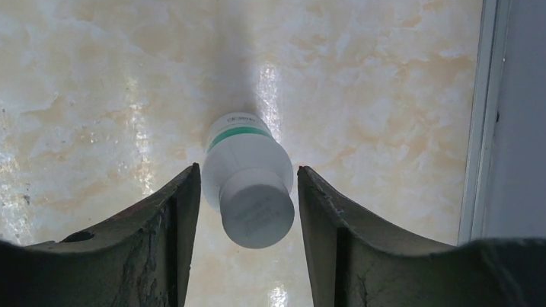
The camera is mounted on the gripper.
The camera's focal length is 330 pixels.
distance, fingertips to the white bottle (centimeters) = 2.2
